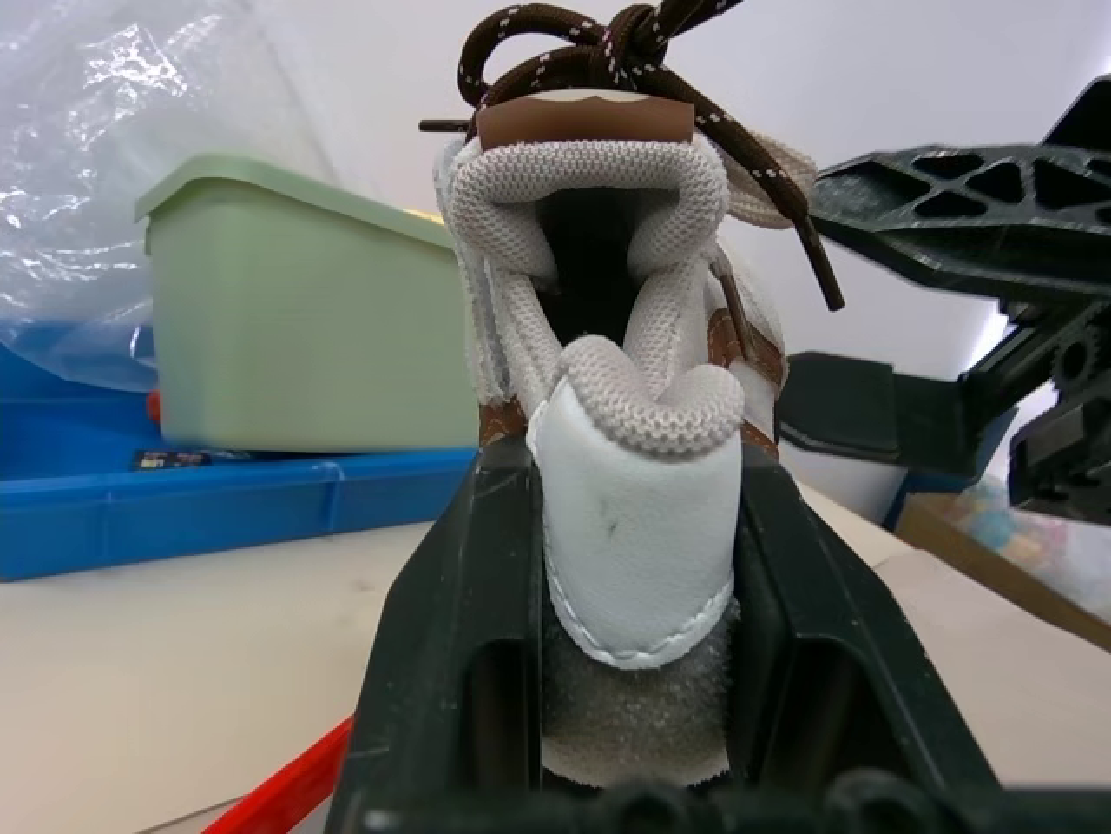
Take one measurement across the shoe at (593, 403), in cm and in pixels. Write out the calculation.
True span ≈ 7.4 cm
Edges: (546, 766), (635, 93)
Span in the image = √((635 - 546)² + (766 - 93)²) = 679 px
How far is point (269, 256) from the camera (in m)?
0.371
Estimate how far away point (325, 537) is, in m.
0.423
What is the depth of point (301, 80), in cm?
52.1
